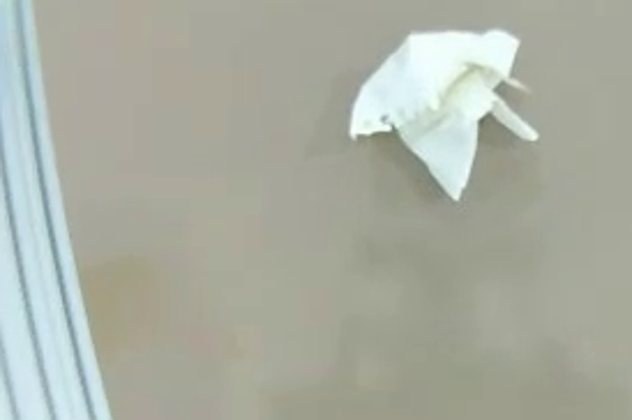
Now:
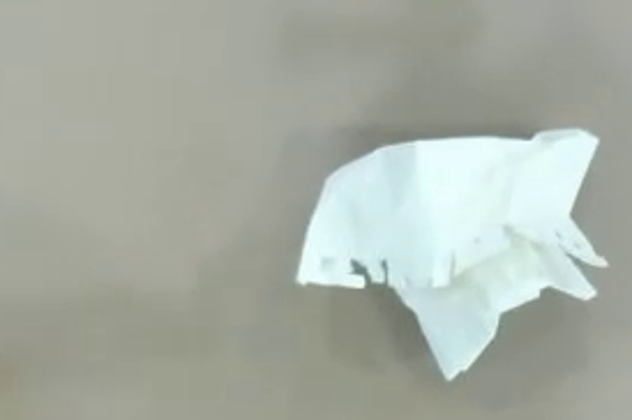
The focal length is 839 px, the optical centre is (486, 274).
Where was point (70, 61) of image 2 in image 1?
[191, 53]
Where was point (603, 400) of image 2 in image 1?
[566, 222]
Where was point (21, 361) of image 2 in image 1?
[156, 255]
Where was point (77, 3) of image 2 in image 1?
[194, 19]
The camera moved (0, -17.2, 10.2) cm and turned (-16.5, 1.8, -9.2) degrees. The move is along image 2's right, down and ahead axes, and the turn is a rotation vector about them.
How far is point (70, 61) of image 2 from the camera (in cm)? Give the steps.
Same point in image 1: (191, 53)
Lens distortion: too large to triangulate
Depth ≈ 23.4 cm
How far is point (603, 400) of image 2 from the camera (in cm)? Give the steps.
Same point in image 1: (566, 222)
Lens distortion: small
Without the rotation = (566, 222) rotated by (16.5, -1.8, 9.2) degrees = (571, -18)
Shift in y = -18 - 400 = -418 px
Pixels from centre = -18 - 274 = -292 px
Depth = (focal length × move down - pixels from centre × move ahead) / shift = (839 × (-17.2) - (-292) × 10.2) / (-418) = (-14430.8 - (-2978.4)) / (-418) = -11452.4 / (-418) = 27.4 cm
